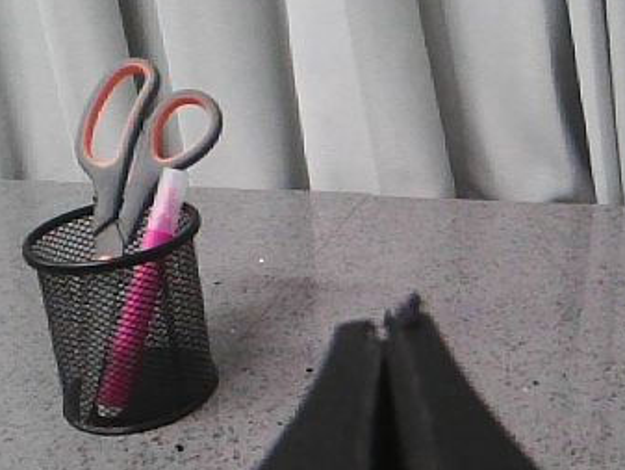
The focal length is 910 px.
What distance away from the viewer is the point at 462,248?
650 millimetres

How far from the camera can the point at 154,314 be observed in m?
0.48

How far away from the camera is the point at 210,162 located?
82.3 centimetres

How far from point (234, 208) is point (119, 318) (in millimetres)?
305

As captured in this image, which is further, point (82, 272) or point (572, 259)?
point (572, 259)

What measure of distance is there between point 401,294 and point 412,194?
0.591ft

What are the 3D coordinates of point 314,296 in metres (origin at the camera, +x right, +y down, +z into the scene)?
(0.002, 0.040, 0.608)

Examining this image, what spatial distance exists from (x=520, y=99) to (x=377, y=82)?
119 mm

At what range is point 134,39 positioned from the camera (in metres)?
0.82

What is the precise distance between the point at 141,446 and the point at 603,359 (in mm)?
246

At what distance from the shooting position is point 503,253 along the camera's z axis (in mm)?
632

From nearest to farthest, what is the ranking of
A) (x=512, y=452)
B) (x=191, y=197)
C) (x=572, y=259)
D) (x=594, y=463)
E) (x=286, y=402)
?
(x=512, y=452)
(x=594, y=463)
(x=286, y=402)
(x=572, y=259)
(x=191, y=197)

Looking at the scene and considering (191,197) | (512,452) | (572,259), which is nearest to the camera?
(512,452)

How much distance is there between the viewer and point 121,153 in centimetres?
51.7

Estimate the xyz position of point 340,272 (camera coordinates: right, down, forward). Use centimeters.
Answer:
(2.0, 2.6, 63.9)

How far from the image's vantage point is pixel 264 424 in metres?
0.48

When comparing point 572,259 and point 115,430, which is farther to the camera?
point 572,259

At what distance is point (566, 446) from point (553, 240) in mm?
239

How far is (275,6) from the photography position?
774mm

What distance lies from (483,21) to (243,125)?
0.749 ft

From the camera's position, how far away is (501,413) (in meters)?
0.46

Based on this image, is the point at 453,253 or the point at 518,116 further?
the point at 518,116

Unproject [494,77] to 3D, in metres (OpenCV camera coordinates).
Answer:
(0.150, -0.130, 0.733)
